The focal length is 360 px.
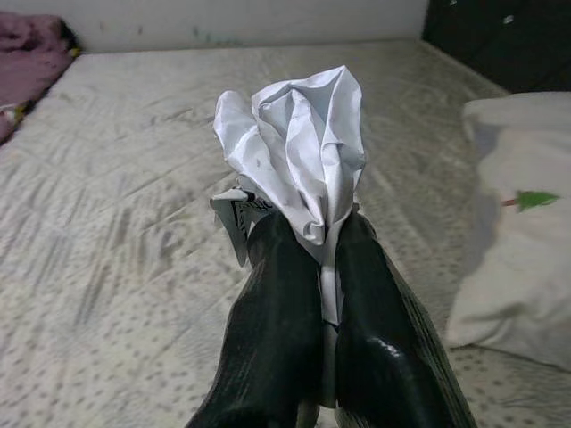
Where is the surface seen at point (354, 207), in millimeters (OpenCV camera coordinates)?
(16, -1, 85)

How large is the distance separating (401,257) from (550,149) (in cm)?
25.2

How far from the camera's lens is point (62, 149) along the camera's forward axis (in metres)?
0.770

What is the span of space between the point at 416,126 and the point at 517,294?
55.9 centimetres

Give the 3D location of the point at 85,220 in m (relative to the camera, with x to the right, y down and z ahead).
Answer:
(-0.330, 0.017, 0.600)

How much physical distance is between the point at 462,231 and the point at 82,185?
26.55 inches

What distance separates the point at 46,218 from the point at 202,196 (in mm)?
257

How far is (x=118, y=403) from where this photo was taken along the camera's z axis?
0.385 meters

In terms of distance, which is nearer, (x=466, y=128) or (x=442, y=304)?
(x=442, y=304)

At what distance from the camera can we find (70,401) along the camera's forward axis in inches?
15.22

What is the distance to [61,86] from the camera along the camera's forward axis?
1.018 meters

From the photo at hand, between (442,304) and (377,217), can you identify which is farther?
(377,217)

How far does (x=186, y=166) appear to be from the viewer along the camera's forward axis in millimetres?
720

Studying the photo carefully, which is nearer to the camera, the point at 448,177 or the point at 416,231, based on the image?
the point at 416,231

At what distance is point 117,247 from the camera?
0.554 m

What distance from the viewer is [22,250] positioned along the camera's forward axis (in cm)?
55.1

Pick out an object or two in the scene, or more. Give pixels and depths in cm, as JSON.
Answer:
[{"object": "crumpled white paper", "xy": [299, 156], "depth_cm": 9.1}]

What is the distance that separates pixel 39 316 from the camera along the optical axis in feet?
1.519
